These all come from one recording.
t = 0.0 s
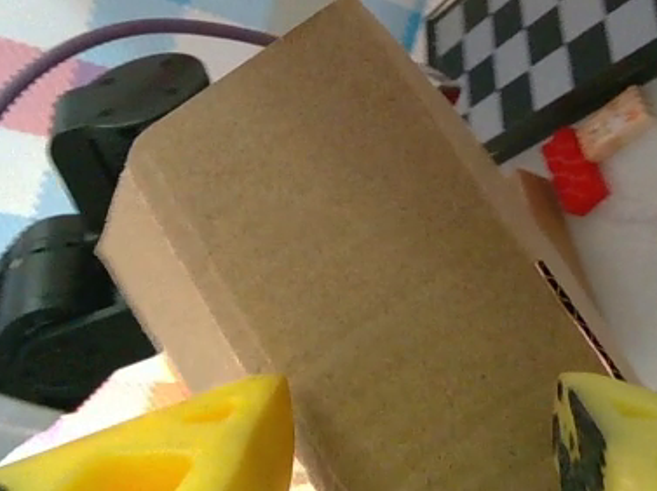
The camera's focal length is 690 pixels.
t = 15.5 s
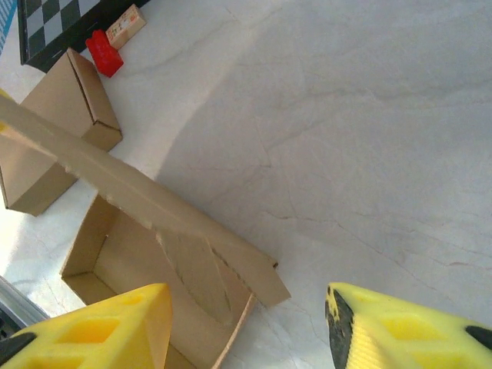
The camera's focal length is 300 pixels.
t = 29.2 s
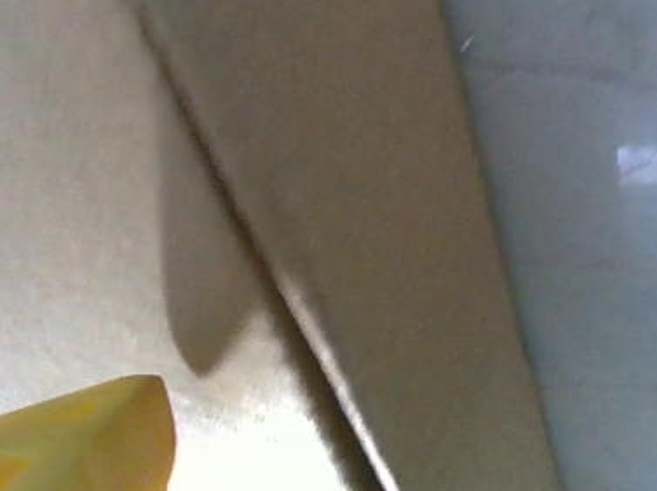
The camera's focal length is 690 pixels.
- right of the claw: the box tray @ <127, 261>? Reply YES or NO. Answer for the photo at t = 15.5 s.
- NO
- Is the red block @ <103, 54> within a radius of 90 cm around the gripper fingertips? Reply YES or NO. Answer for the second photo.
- YES
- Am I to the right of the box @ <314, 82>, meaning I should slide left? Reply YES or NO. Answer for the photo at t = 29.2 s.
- YES
